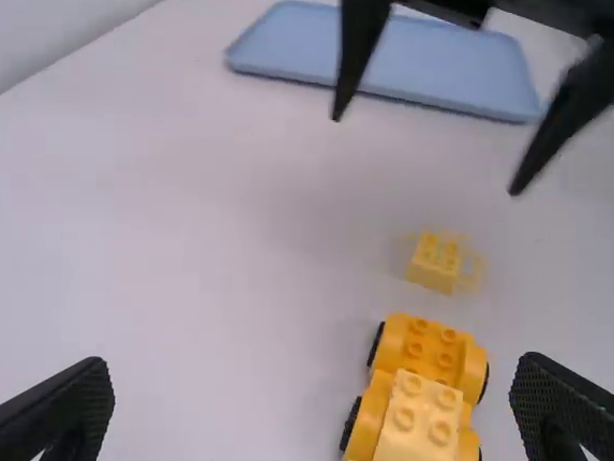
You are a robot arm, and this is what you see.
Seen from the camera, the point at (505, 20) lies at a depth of 0.735 m.
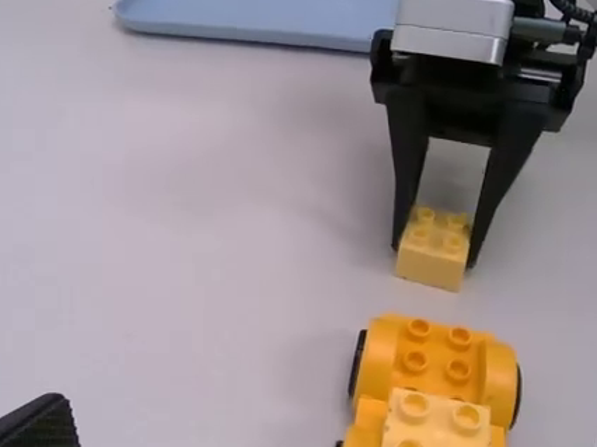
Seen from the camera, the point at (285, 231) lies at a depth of 0.289 m.
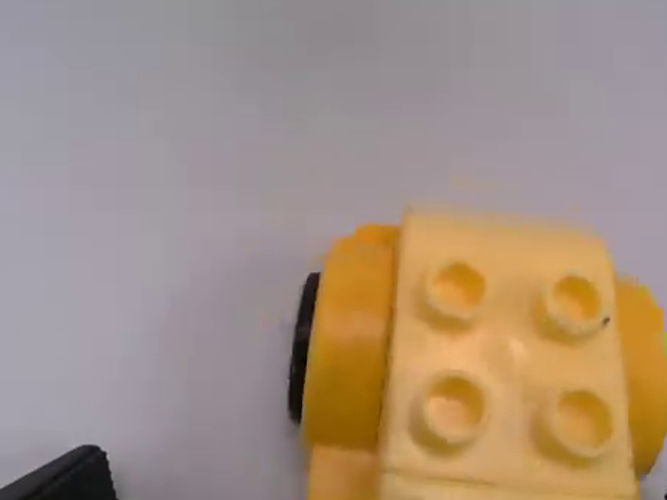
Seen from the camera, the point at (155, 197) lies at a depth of 0.135 m.
